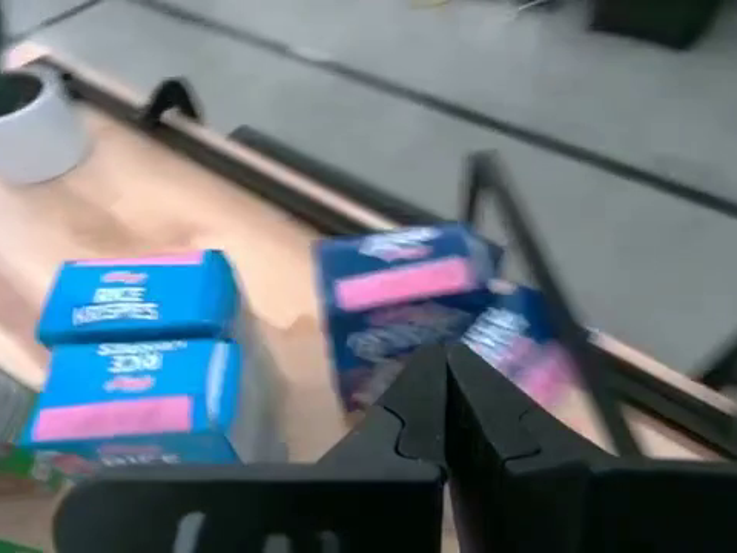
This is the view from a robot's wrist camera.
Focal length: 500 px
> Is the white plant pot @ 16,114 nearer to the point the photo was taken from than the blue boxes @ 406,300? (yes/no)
no
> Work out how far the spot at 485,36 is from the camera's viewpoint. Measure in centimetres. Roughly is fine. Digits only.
229
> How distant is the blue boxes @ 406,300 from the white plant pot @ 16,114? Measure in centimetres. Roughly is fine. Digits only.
48
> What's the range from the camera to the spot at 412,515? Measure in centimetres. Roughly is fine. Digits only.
3
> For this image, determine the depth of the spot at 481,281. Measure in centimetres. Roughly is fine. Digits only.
18
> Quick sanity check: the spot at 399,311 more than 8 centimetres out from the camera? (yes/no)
yes
